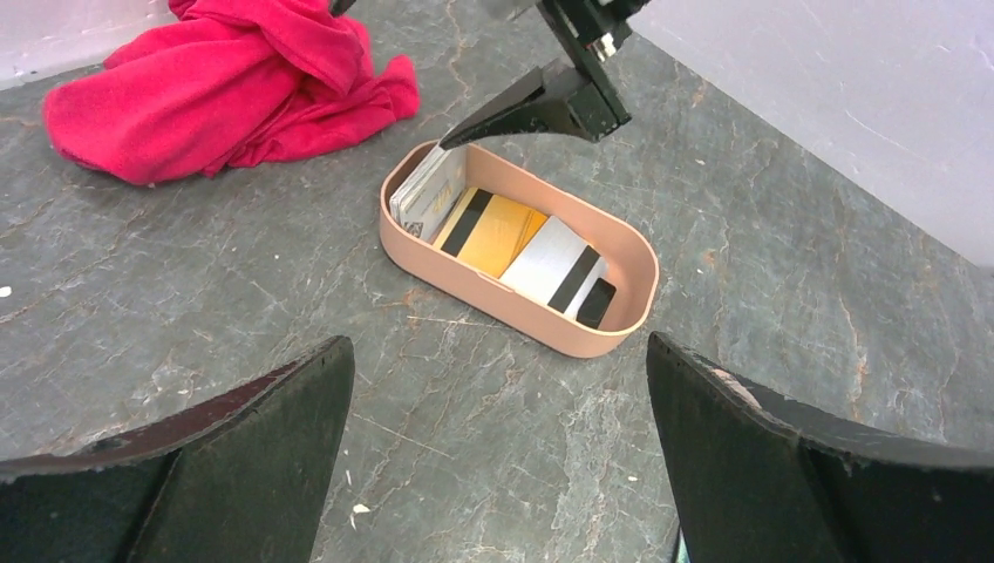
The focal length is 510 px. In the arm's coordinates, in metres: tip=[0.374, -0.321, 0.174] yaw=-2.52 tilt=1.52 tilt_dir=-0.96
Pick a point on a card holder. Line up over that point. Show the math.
Card holder: at (495, 175)
Where the gripper would land: (436, 488)
Offset right in the picture ≈ 0.024 m
Offset up in the picture ≈ 0.213 m
Picture right, in the arm's axes = (cos(yaw), sin(yaw)) = (cos(-2.52), sin(-2.52)) = (-0.813, -0.582)
Picture up, in the arm's axes = (-sin(yaw), cos(yaw)) = (0.582, -0.813)
Move = offset right · picture right + offset up · picture up = 0.024 · (-0.813, -0.582) + 0.213 · (0.582, -0.813) = (0.104, -0.187) m
New position = tip + move = (0.374, -0.321) + (0.104, -0.187) = (0.478, -0.508) m
Distance to move = √(0.104² + (-0.187)²) = 0.214 m
Lined up to begin with (within 0.02 m)? 0.214 ≥ 0.02, so no
